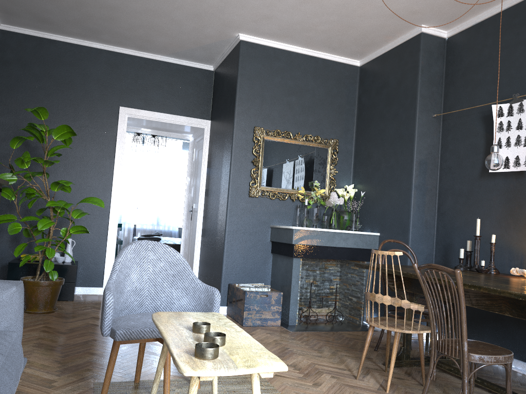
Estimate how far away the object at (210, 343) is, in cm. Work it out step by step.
Edge pixels: (207, 322), (207, 359)
True size ≈ 12.2 cm
Size in pixels = 359 - 322 = 37 px
Focal length ≈ 460 px
Depth = focal length · true size / size in pixels = 460 · 12.2 / 37 = 151.7 cm
